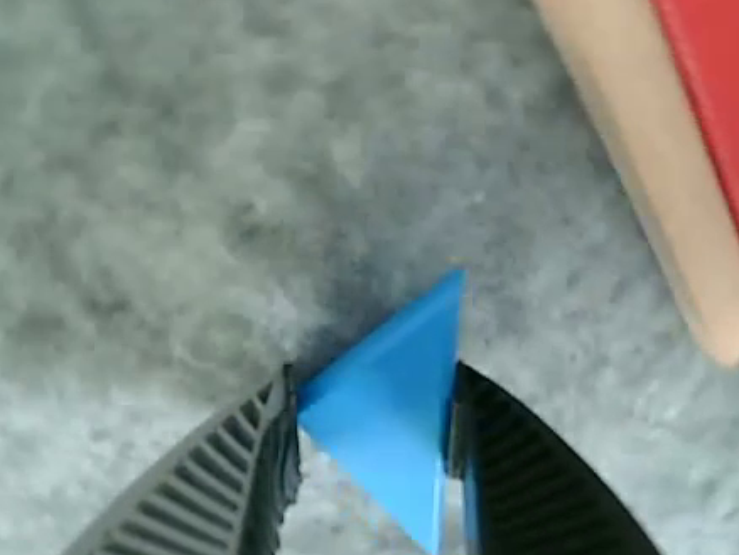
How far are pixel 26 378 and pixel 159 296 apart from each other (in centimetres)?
2.3

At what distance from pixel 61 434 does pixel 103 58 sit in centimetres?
5.8

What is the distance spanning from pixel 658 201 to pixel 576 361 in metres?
0.04

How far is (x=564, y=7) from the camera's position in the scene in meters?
0.10

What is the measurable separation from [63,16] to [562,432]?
0.10m

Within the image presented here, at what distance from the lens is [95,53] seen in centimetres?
9.4

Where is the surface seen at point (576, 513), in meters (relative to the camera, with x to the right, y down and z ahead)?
(0.025, 0.029, 0.091)

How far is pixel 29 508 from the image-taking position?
12.5cm

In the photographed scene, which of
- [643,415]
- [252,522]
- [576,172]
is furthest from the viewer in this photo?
[643,415]

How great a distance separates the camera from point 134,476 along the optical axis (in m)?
0.13

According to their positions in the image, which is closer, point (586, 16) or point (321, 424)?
point (586, 16)

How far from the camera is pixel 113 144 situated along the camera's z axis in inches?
3.93

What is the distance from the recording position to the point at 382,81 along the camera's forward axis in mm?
102

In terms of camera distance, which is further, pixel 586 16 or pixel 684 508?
pixel 684 508

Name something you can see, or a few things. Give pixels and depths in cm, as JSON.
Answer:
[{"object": "small blue triangle", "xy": [397, 382], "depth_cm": 11.6}]

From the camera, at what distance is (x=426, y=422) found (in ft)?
0.40

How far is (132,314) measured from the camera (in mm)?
112

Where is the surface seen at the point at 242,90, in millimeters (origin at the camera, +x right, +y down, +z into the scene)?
(-16, -24, 99)
